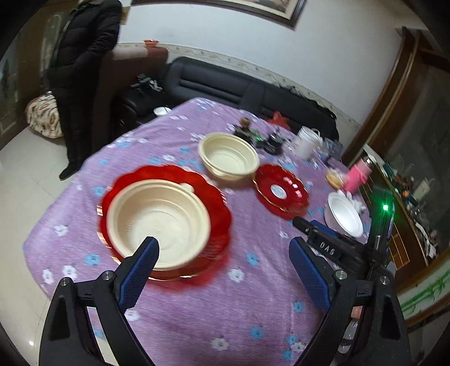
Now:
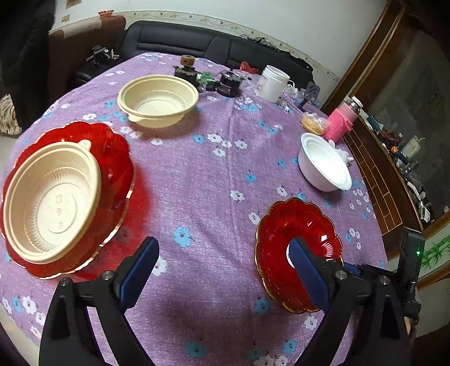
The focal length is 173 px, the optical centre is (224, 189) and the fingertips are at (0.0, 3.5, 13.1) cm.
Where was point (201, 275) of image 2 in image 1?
[264, 283]
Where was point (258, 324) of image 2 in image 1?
[295, 319]
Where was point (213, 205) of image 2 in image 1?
[269, 240]
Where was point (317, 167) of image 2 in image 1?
[338, 221]
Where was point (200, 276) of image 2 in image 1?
[263, 283]
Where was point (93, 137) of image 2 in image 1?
[191, 183]
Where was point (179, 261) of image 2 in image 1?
[250, 273]
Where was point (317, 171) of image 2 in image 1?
[337, 223]
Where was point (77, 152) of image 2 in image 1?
[183, 194]
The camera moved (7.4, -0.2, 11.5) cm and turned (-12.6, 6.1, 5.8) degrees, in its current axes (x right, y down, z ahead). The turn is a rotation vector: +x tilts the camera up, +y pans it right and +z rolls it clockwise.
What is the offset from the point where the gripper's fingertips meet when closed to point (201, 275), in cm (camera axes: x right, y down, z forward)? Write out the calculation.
Match in image 1: (264, 283)
Lens distortion: too large to triangulate
Depth ~ 16.9 cm
Right of the camera ~ -2.4 cm
Down from the camera ~ 9.3 cm
Offset = (right, down, depth) - fingertips = (-2.4, 9.3, 16.9) - (0.0, 3.5, 13.1) = (-2.4, 5.8, 3.8) cm
If I closed now, would that point be between the fingertips? no
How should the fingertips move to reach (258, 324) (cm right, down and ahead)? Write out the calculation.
Match in image 1: (295, 319)
Lens distortion: too large to triangulate
Depth ~ 15.2 cm
Right of the camera ~ 3.9 cm
Down from the camera ~ 15.7 cm
Offset = (right, down, depth) - fingertips = (3.9, 15.7, 15.2) - (0.0, 3.5, 13.1) = (3.9, 12.2, 2.1) cm
If I closed now, would that point be between the fingertips? no
